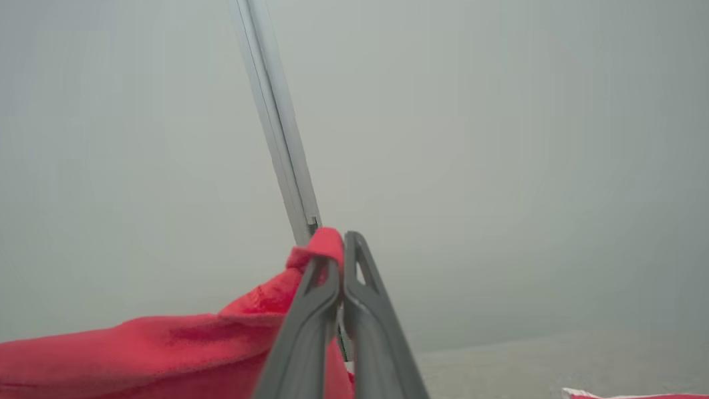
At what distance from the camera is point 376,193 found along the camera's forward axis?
67.1cm

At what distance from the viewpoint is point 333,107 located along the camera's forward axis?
646mm

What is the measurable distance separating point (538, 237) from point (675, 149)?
27.8 cm

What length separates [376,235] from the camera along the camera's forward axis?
686 millimetres

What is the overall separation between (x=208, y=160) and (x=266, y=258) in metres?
0.249

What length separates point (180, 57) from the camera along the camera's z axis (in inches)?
25.99

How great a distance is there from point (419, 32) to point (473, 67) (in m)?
0.116

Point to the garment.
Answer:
(109,359)

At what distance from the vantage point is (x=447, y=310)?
2.314 ft

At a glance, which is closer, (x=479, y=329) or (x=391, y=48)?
(x=391, y=48)

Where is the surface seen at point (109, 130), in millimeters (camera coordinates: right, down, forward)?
(-546, -155, 700)

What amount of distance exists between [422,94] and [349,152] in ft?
0.572

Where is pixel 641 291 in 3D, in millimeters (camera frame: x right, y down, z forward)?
(568, 183, 660)

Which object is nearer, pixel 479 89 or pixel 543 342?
pixel 543 342

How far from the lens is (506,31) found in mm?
594

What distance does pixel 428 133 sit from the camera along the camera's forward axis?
2.097 feet

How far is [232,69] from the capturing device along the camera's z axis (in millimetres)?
657

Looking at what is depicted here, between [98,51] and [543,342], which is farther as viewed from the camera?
[98,51]
